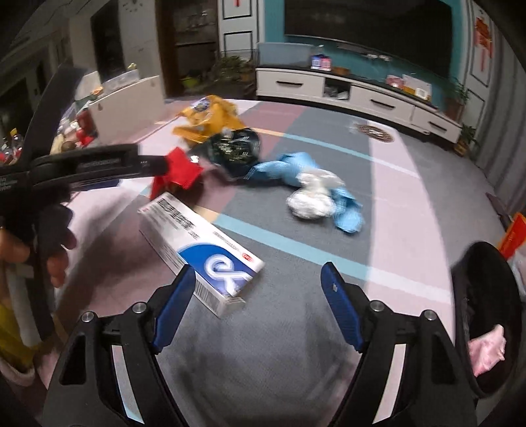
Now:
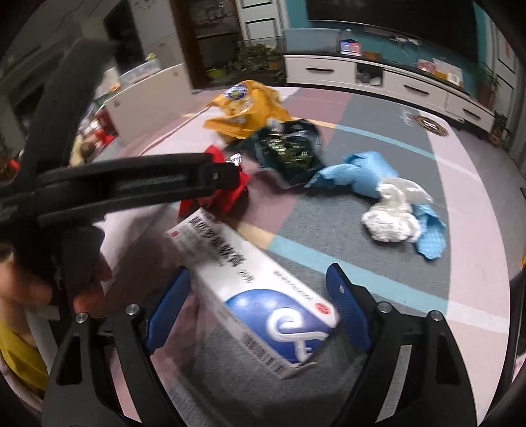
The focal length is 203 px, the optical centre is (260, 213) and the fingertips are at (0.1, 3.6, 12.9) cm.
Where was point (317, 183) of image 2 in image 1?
[254, 176]
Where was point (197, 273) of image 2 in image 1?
[159, 234]
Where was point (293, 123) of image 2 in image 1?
[239, 131]
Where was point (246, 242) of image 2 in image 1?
[197, 215]
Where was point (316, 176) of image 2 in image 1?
[252, 170]
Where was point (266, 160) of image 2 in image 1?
[216, 159]
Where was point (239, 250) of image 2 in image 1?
[190, 219]
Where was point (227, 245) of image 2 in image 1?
[182, 216]
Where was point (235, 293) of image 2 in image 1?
[184, 246]
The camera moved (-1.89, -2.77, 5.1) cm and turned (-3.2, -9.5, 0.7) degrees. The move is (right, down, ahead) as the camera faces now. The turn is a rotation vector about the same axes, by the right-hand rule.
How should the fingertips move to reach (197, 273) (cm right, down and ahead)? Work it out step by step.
Same point in image 1: (159, 234)
Lens distortion: small
With the camera's turn undone = (159, 234) rotated by (3.2, 9.5, -0.7) degrees = (199, 223)
Parallax in y = 223 - 273 = -50 px
Pixels from centre = 223 - 213 = 10 px
Depth = (focal length · move down - pixels from centre · move ahead) / parallax = (203 · (-2.77) - 10 · 5.1) / (-50) = (-562.31 - 51) / (-50) = -613.31 / (-50) = 12.3 cm
Right of the camera ≈ -4.1 cm
Down from the camera ≈ 3.9 cm
Offset = (right, down, depth) - fingertips = (-4.1, 3.9, 12.3) - (0.1, 3.6, 12.9) = (-4.2, 0.3, -0.6) cm
If I closed now, would that point be between the fingertips? maybe
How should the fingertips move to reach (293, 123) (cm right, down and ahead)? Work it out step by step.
Same point in image 1: (239, 131)
Lens distortion: too large to triangulate
Depth ≈ 17.1 cm
Right of the camera ≈ 2.9 cm
Down from the camera ≈ -8.2 cm
Offset = (right, down, depth) - fingertips = (2.9, -8.2, 17.1) - (0.1, 3.6, 12.9) = (2.8, -11.8, 4.2) cm
If I closed now, would that point be between the fingertips? no
